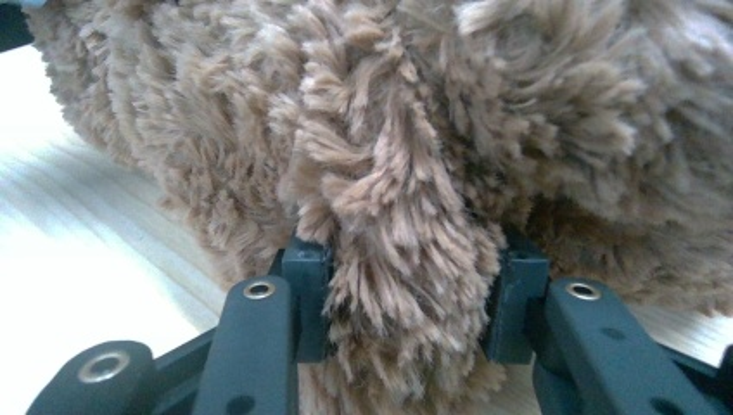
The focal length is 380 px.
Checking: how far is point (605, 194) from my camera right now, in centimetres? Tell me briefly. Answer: The distance from the camera to point (605, 194) is 6.8 centimetres.
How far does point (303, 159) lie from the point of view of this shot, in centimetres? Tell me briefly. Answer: The range from the camera to point (303, 159) is 7.5 centimetres.
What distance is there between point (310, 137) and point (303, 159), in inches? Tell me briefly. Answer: In the real scene, point (310, 137) and point (303, 159) are separated by 0.2 inches, point to point.
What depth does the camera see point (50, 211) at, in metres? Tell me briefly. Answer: Relative to the camera, point (50, 211) sits at a depth of 0.199 metres.
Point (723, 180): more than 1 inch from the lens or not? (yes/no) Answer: yes
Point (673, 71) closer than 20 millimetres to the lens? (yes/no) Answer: no
